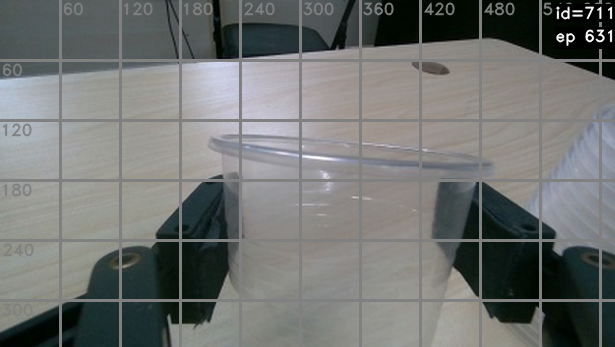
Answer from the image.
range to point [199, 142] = 237 mm
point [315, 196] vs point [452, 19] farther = point [452, 19]
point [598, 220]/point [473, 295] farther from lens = point [473, 295]
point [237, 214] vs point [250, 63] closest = point [237, 214]
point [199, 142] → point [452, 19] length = 1298 mm
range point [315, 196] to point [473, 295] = 143 mm
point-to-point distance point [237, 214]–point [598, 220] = 125 mm
